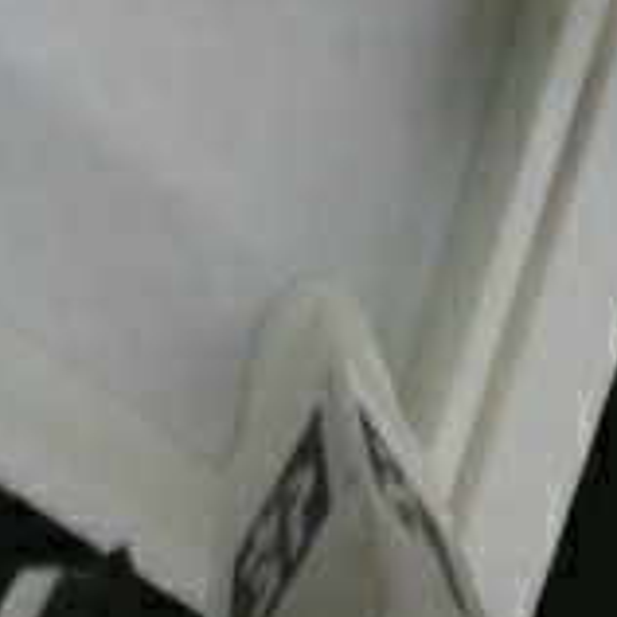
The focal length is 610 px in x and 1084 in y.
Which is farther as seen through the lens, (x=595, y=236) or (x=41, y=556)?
(x=41, y=556)

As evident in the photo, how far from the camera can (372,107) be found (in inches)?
5.52

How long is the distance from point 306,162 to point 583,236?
0.200ft

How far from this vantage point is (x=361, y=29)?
0.137 meters

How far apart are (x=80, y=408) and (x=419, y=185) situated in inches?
3.16

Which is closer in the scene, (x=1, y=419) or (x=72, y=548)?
(x=1, y=419)

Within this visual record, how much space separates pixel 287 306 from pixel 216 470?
2.9cm

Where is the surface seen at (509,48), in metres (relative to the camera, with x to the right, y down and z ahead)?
(0.046, -0.034, 0.138)

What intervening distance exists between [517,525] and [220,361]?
7.0 cm

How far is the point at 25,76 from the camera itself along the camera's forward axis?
13.5cm

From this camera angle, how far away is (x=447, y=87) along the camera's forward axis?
0.460 ft

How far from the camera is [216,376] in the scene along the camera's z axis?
0.484 feet

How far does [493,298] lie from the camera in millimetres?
122

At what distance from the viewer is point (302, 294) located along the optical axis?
0.143 metres

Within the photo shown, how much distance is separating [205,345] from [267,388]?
0.071ft

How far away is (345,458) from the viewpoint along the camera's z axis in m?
0.084

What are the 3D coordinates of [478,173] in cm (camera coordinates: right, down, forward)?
(3.9, -1.7, 13.8)

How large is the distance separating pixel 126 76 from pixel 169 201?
0.017 meters

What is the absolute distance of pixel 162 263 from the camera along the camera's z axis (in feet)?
0.468

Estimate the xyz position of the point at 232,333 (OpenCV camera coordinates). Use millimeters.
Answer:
(-18, 3, 146)
